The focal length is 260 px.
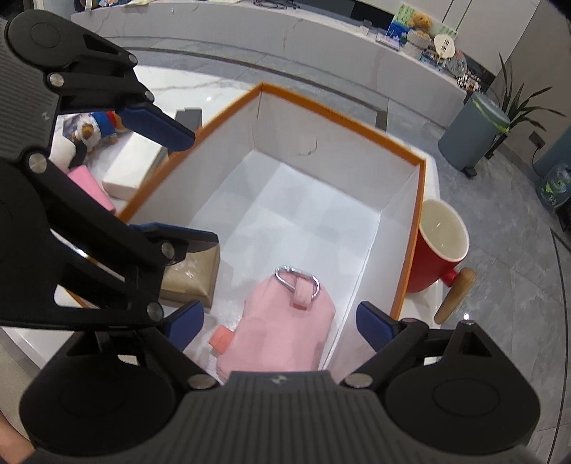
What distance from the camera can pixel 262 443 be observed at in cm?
3.7

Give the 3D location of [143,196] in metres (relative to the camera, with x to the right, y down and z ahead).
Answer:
(-0.109, -0.036, 0.193)

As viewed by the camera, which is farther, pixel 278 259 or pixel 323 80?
pixel 323 80

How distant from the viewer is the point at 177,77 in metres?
0.406

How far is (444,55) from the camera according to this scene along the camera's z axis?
944mm

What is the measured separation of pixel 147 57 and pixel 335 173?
5.019ft

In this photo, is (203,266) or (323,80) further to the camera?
(323,80)

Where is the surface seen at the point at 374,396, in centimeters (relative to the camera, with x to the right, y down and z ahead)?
(2.1, 3.4, 4.8)

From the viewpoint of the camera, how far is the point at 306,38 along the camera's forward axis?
1.111 metres

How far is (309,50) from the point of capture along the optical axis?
1.177 metres

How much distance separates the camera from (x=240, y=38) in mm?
1116

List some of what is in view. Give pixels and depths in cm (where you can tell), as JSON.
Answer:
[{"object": "red mug", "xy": [439, 246]}, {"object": "orange-rimmed white box", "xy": [343, 118]}, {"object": "gold-brown packet", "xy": [192, 278], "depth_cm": 21.7}, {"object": "silver carabiner", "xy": [296, 281]}, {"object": "plush toy", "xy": [96, 130], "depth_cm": 29.1}, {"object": "wooden handle", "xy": [456, 296]}]

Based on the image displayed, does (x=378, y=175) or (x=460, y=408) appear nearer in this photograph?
(x=460, y=408)

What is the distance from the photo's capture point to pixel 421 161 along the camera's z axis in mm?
257

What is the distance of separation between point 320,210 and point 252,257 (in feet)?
0.352

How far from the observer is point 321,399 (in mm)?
49

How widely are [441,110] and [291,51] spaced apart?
2.928 feet

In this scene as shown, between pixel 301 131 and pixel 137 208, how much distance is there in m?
0.209
